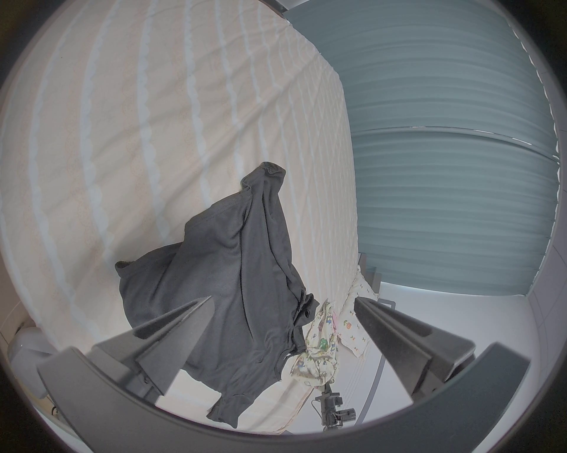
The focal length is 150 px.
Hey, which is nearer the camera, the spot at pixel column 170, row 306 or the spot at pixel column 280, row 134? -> spot at pixel column 170, row 306
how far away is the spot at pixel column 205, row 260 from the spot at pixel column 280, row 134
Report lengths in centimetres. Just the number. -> 32.1
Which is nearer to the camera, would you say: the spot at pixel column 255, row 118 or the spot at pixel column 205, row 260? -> spot at pixel column 205, row 260
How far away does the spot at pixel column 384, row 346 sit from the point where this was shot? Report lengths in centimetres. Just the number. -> 5.5
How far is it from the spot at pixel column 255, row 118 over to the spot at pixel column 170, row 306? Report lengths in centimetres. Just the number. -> 36.2
